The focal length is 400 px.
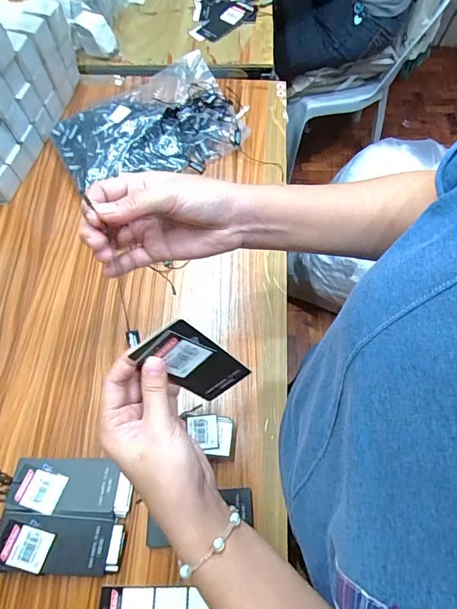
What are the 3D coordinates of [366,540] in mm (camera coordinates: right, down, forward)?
(65, 110, 193)

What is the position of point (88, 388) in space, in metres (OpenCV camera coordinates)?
(-0.171, 0.101, 0.512)

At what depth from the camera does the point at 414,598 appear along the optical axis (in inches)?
6.47

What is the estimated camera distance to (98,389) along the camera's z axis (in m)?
0.510

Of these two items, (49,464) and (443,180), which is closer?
(443,180)

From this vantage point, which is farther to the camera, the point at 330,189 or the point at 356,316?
the point at 330,189

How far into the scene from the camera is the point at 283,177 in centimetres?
62.6

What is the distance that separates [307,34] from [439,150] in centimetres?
49.9

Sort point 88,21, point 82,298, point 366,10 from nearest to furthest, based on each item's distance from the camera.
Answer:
point 82,298, point 88,21, point 366,10

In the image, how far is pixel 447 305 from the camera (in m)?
0.192

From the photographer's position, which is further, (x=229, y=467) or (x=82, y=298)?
(x=82, y=298)

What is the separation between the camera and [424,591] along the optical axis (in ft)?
0.535

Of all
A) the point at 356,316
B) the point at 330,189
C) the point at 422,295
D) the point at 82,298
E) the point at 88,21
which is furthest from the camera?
the point at 88,21

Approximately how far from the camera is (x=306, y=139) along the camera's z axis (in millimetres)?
1847

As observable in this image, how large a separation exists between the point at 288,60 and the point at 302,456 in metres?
1.149

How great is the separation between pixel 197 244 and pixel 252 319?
0.239 m

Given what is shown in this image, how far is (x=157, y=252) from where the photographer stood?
12.83 inches

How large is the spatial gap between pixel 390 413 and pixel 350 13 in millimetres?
1208

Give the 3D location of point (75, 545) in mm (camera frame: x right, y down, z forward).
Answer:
(-155, 244, 439)

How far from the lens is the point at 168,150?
0.606 metres

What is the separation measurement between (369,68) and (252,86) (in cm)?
77.7

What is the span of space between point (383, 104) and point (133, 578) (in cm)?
157.5

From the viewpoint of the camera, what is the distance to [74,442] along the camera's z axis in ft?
1.595
